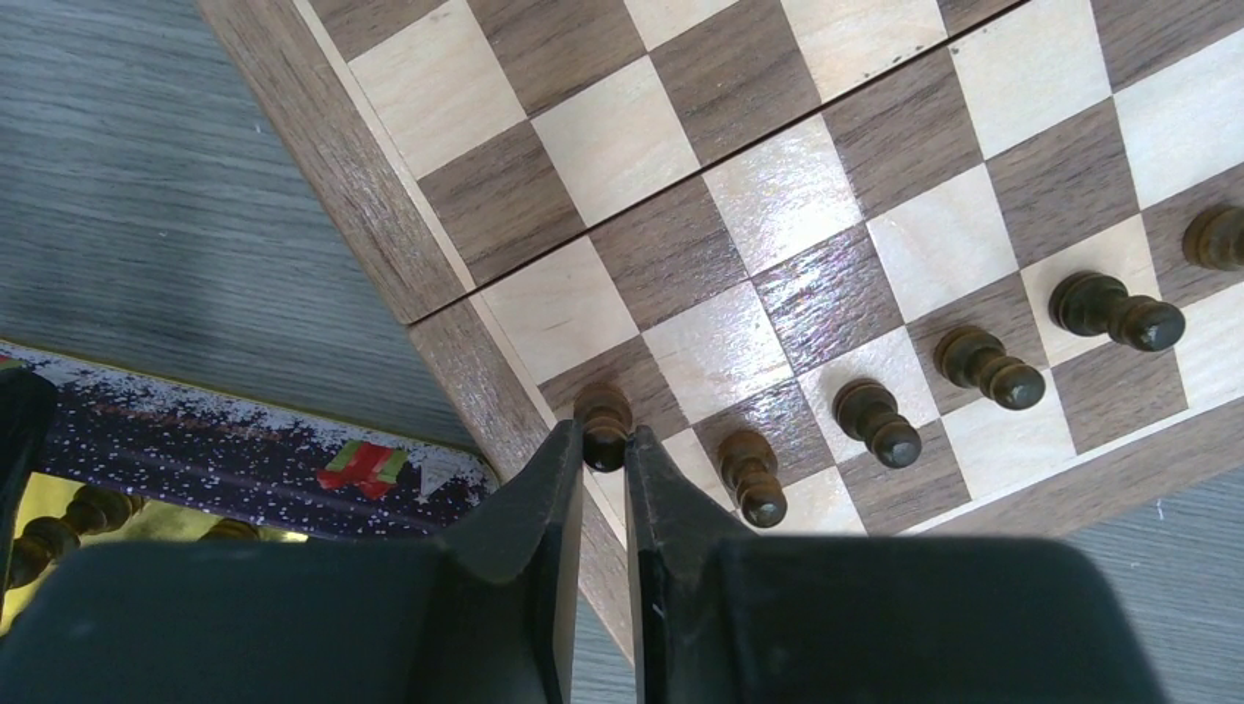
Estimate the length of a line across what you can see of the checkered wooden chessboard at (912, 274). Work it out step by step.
Real size ≈ 17.3 cm
Opposite edges: (494, 337), (1182, 234)
Size in pixels = √((1182 − 494)² + (337 − 234)²) = 696 px
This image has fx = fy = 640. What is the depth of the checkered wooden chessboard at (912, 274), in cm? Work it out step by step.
Depth = focal length × real size ÷ size in pixels = 640 × 17.3 ÷ 696 = 15.9 cm
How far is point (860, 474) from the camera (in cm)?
17.7
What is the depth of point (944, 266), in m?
0.157
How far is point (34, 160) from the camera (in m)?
0.172
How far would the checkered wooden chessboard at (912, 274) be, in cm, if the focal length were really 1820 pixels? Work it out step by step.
Depth = focal length × real size ÷ size in pixels = 1820 × 17.3 ÷ 696 = 45.2 cm
